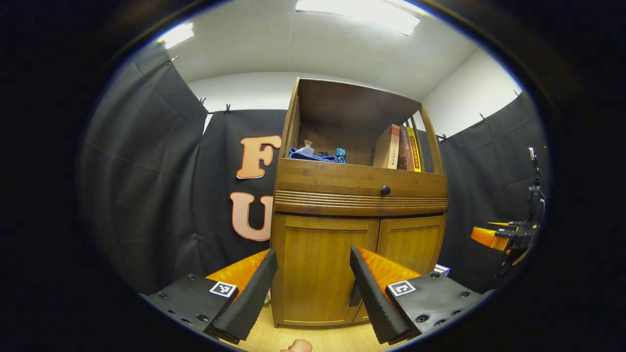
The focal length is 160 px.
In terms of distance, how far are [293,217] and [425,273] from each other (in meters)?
0.54

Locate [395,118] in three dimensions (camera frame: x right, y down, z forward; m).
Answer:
(0.448, -0.366, 0.700)

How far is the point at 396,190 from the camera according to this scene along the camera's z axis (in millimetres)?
384

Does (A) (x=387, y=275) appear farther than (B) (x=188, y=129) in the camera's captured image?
No

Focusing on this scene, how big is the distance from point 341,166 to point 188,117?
100.6 centimetres

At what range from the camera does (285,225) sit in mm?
357

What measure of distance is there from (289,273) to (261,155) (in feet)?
2.43

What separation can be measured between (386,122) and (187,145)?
3.871ft

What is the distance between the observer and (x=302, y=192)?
1.219 ft

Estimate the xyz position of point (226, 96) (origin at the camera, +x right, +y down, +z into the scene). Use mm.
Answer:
(-1209, -1315, 1685)

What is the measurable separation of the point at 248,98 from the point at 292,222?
2.03 metres

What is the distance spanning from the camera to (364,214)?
1.193 ft

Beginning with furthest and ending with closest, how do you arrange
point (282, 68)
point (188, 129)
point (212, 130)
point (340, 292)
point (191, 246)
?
point (282, 68), point (212, 130), point (188, 129), point (191, 246), point (340, 292)

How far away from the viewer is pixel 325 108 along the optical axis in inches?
28.32

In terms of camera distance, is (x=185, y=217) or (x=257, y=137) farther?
(x=257, y=137)

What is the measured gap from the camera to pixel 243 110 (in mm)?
1028

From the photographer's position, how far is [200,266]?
0.62 m

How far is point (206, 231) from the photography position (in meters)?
0.74

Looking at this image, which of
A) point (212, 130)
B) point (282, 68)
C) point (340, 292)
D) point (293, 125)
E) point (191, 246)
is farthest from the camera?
point (282, 68)

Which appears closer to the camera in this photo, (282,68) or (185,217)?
(185,217)

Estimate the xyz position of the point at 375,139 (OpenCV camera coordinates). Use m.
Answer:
(0.362, -0.252, 0.820)

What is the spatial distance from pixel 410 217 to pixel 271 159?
765 mm

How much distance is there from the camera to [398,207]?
1.221ft
